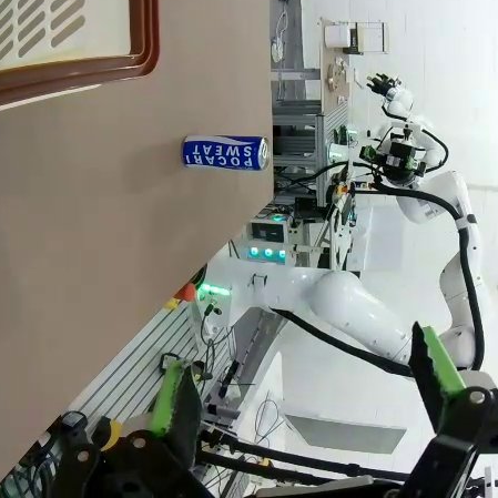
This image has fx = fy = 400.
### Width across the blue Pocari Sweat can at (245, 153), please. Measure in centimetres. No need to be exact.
Around 5 cm across.

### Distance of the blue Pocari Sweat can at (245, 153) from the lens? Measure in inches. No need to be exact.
Approximately 23 in.

